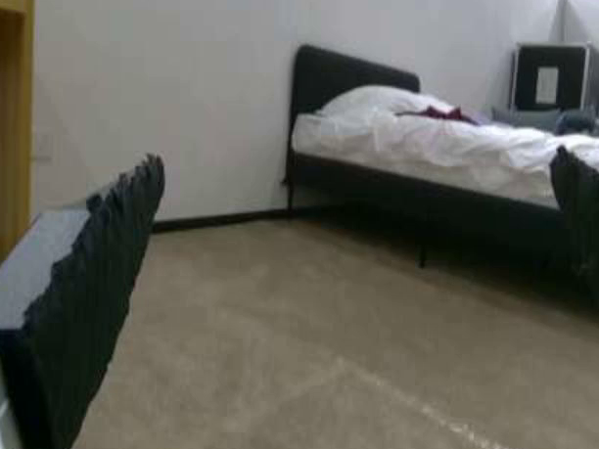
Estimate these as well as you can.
The point at column 448, row 7 sits four hundred eleven centimetres from the camera.
The distance of the point at column 437, row 432 from the point at column 496, row 431 is about fifteen centimetres.
In the real scene, the point at column 194, row 22 and the point at column 259, row 323 are separated by one hundred thirty-five centimetres, point to point.
